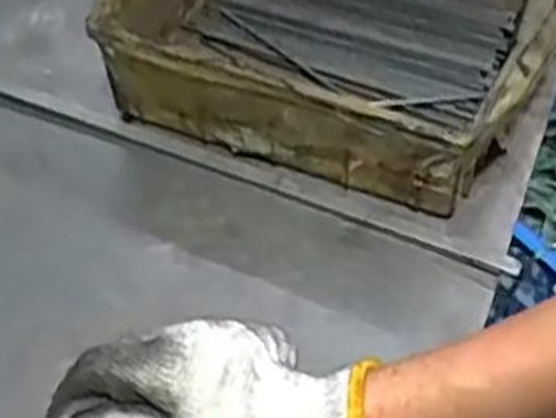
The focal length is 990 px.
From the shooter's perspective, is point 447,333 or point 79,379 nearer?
point 79,379

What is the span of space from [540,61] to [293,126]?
14.3 cm

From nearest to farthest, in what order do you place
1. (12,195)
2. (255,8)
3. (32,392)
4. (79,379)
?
(79,379)
(32,392)
(12,195)
(255,8)

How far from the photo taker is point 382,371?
1.466 ft

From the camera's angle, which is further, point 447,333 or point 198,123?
point 198,123

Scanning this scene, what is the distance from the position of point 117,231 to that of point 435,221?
0.183 meters

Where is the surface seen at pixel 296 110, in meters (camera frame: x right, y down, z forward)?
(0.010, -0.054, 0.545)

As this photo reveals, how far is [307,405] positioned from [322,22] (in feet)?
0.925

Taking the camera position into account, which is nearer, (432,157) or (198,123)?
(432,157)

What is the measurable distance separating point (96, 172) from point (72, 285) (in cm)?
7.6

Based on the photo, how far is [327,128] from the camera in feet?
1.789

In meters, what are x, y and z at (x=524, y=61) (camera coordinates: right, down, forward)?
(0.137, -0.082, 0.543)

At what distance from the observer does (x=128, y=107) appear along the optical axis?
0.617m

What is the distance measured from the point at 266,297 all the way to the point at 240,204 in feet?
0.196

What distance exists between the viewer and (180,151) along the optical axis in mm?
601

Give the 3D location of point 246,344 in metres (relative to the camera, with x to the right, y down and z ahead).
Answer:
(-0.014, 0.062, 0.459)

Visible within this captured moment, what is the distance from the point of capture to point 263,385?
0.450 meters

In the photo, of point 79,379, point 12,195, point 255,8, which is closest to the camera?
point 79,379

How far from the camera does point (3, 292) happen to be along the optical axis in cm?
55.5

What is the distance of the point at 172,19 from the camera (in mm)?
660

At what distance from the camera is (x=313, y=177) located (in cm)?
57.9

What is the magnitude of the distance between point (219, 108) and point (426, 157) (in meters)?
0.133

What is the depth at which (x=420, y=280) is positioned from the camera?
1.789 feet
